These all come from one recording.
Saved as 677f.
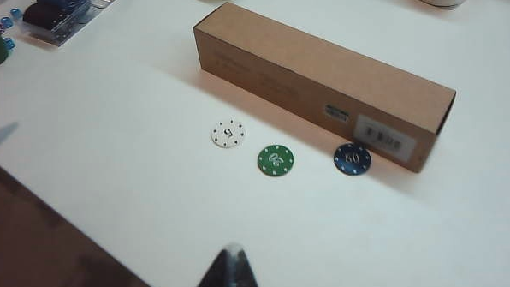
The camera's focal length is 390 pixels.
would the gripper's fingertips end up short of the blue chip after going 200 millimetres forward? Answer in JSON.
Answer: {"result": true}
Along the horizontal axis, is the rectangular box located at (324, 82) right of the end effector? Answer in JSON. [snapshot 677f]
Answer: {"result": true}
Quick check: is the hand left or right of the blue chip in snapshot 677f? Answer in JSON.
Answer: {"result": "left"}
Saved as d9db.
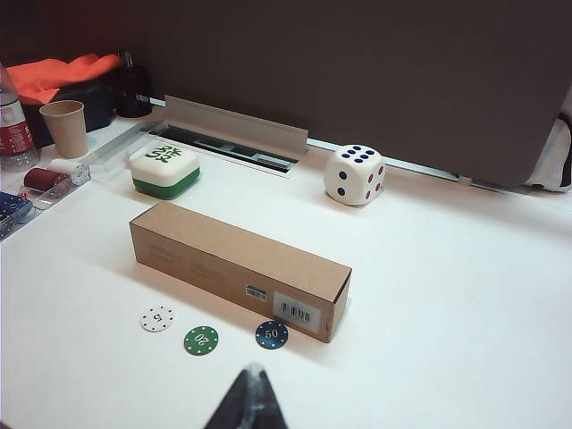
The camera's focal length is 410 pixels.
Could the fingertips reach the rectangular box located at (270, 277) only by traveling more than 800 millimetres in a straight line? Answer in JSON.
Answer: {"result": false}
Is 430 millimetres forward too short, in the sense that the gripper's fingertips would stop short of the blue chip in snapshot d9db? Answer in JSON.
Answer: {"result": false}
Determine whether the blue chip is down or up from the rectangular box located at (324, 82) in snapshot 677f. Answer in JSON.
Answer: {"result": "down"}
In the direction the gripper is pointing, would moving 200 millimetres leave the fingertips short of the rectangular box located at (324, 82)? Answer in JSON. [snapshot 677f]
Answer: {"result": true}
